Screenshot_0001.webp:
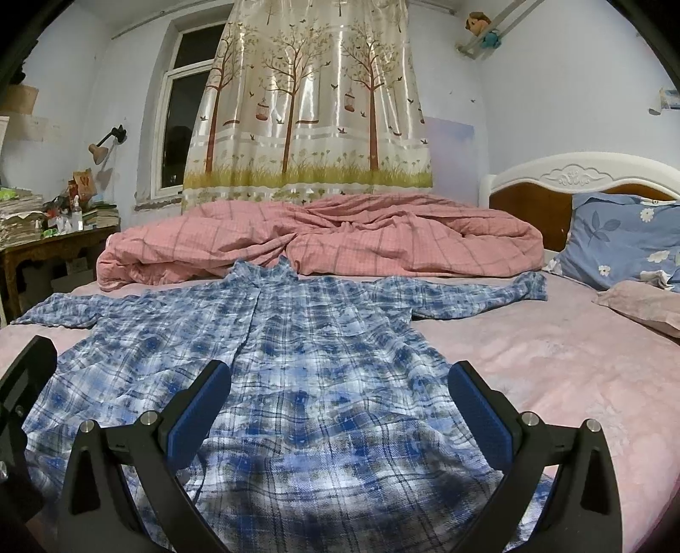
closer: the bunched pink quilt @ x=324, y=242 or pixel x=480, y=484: Pixel x=480, y=484
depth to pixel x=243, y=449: 15.4cm
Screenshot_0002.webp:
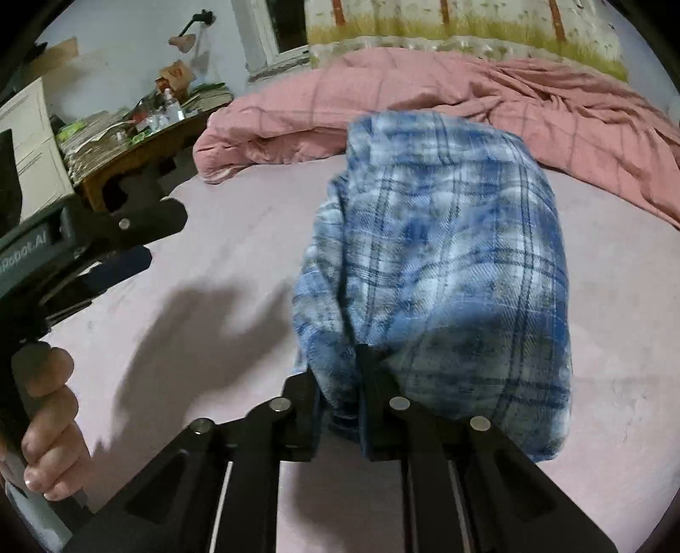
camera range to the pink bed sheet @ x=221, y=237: 31.5cm
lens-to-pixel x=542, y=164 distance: 33.7cm
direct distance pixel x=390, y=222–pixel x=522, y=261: 6.7cm
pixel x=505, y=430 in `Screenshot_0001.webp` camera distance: 6.1cm
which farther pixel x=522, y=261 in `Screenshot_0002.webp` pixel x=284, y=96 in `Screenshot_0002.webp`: Pixel x=284, y=96 in `Screenshot_0002.webp`
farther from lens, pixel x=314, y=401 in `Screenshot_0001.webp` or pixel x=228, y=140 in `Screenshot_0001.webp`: Pixel x=228, y=140 in `Screenshot_0001.webp`
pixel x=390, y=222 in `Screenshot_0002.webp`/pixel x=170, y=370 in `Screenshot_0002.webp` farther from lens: Pixel x=170, y=370 in `Screenshot_0002.webp`
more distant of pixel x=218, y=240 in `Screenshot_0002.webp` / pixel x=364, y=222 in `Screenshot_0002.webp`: Pixel x=218, y=240 in `Screenshot_0002.webp`
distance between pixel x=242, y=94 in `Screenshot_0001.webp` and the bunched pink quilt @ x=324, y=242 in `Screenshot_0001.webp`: 100.9cm
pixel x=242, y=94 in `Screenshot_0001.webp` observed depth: 101.0cm
